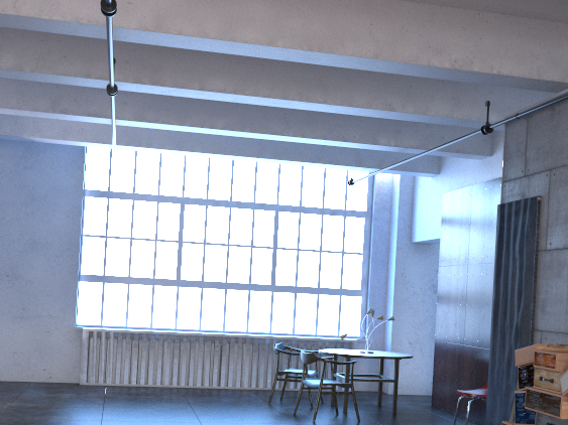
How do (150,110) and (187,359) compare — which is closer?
(150,110)

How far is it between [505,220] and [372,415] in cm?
422

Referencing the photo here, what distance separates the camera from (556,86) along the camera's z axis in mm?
7745

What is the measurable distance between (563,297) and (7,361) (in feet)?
30.5

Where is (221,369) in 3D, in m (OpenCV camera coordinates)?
(-0.98, 2.47, 13.98)

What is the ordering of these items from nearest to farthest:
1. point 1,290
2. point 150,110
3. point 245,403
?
point 150,110, point 245,403, point 1,290

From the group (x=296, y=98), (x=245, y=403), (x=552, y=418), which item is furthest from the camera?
(x=245, y=403)

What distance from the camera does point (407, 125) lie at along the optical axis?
37.2ft

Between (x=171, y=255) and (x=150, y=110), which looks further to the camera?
(x=171, y=255)

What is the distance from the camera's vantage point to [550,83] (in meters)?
7.66

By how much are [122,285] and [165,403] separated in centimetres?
288

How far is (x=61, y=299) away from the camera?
13.9 meters

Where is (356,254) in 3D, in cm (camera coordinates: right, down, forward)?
(121, 70, 1487)

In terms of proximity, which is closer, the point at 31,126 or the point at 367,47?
the point at 367,47

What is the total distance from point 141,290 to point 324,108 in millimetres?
6041

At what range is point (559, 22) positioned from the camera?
7635 millimetres

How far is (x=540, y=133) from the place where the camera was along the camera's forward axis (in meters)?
7.87

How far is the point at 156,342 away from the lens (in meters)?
13.9

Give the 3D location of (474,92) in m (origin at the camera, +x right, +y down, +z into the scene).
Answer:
(2.00, -1.26, 9.41)

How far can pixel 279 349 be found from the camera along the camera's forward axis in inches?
481

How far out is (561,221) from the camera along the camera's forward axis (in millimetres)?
7325

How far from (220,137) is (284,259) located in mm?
2691

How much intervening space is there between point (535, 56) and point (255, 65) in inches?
110
